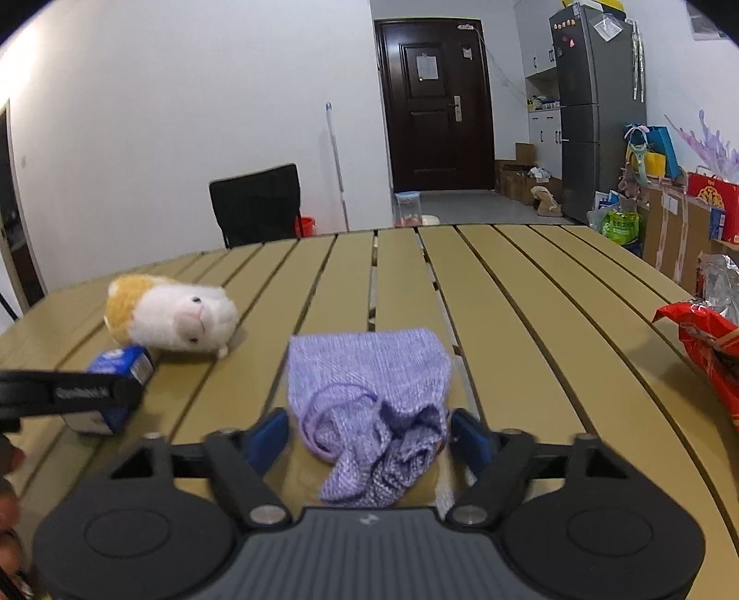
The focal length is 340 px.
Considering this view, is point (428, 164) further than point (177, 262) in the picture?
Yes

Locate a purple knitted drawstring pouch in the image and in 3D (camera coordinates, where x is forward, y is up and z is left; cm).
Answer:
(369, 378), at (16.8, -2.2, 0.1)

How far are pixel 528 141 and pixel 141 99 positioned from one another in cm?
377.1

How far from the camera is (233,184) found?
1117mm

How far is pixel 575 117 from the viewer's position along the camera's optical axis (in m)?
1.84

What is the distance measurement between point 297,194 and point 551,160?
2.95m

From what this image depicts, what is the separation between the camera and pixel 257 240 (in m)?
1.22

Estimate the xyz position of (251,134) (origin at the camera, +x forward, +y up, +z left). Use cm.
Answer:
(141.4, 98.8, 59.1)

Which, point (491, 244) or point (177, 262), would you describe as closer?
point (491, 244)

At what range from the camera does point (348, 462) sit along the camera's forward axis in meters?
0.12

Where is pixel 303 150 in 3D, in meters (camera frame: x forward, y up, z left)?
(1.465, 0.886, 0.328)

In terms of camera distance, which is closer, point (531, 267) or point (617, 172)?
point (531, 267)

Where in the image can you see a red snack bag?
(706,351)

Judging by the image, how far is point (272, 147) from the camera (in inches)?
57.31

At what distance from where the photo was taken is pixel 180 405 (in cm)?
20.1

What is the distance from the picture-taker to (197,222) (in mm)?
1653

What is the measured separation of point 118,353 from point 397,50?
406.4 centimetres

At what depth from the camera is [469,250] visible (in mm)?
393

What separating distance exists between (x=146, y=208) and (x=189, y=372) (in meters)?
1.96
